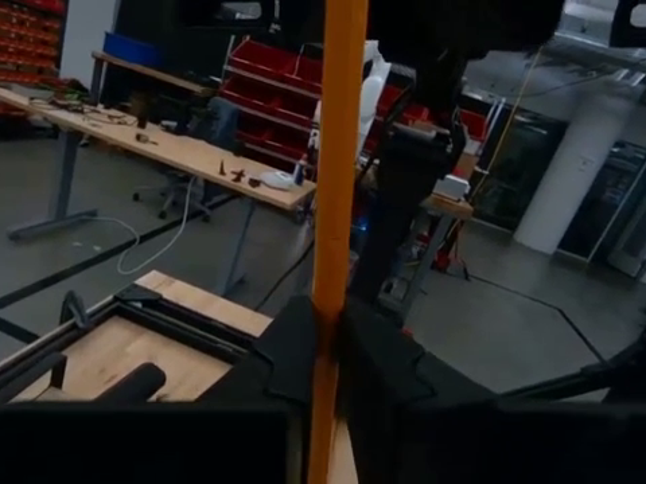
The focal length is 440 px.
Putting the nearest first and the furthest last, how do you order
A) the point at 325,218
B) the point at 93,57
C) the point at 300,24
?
the point at 325,218 → the point at 300,24 → the point at 93,57

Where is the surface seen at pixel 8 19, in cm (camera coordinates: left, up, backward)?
(290.6, 206.3, -379.0)

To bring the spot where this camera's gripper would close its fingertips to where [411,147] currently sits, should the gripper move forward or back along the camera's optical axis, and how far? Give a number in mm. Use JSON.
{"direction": "forward", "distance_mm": 406}

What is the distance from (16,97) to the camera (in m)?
2.28

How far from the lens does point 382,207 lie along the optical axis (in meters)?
0.55

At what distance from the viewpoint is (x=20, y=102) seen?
2.22 meters

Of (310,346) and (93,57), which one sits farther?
(93,57)

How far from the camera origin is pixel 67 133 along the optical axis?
256.5 centimetres

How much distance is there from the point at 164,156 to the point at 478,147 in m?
2.25

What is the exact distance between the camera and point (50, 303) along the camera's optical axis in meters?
2.03

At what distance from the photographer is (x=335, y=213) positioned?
86mm

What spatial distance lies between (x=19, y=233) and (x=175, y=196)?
1519 millimetres

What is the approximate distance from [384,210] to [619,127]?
19.249ft

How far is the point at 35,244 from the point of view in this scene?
2470mm

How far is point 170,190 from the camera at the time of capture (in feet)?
12.40

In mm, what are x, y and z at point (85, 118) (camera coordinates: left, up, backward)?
(1358, 704, -2384)

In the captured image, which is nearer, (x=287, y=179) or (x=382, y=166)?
(x=382, y=166)

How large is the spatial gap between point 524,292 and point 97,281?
4048 mm

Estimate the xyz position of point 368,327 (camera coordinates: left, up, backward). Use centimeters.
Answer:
(-0.9, -1.7, -8.7)

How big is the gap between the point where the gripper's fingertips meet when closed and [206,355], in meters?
0.62

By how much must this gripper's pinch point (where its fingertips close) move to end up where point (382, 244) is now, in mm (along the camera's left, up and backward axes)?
(-75, 17, -462)

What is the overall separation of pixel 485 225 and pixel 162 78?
4.23m

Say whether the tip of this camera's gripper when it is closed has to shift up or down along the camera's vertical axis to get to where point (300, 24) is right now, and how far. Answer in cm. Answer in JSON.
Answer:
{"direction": "up", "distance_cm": 10.7}

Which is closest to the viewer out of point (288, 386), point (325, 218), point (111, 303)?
point (288, 386)

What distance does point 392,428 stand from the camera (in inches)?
2.50

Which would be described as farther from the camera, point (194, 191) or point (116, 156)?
point (116, 156)

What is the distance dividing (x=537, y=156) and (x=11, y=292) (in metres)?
5.50
